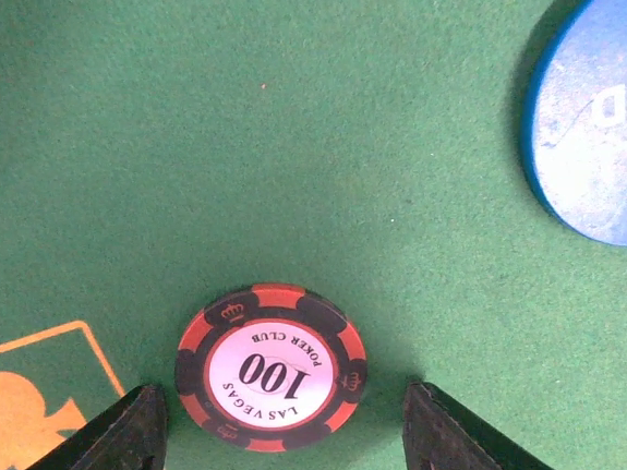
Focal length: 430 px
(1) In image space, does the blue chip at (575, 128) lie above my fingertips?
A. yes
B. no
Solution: A
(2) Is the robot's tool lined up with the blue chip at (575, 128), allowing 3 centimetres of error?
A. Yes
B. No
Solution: B
